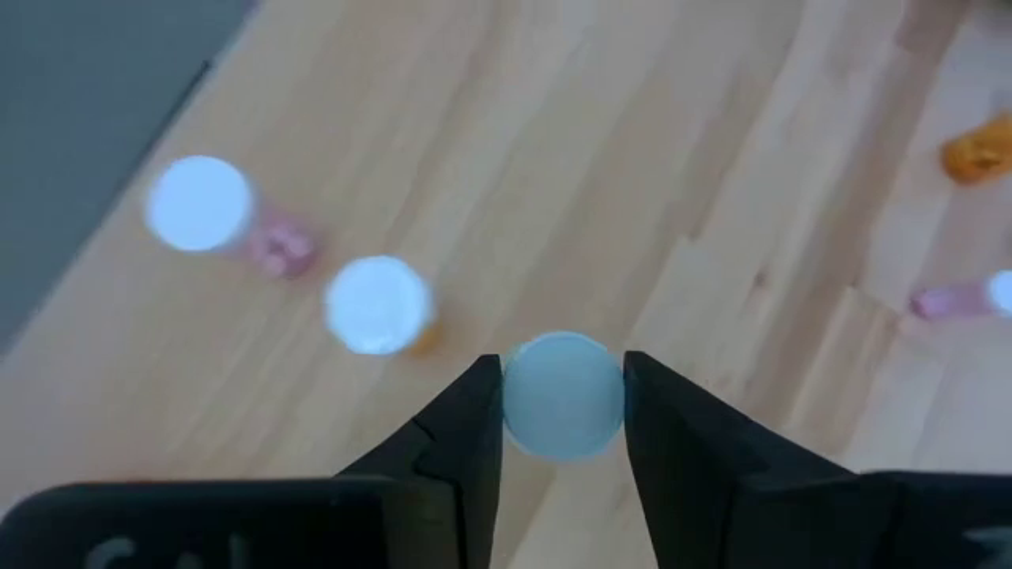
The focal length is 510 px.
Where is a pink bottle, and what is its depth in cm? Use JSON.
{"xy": [212, 215], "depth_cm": 13.4}
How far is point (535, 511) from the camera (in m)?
0.325
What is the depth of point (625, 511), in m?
0.328
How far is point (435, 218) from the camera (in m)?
0.199
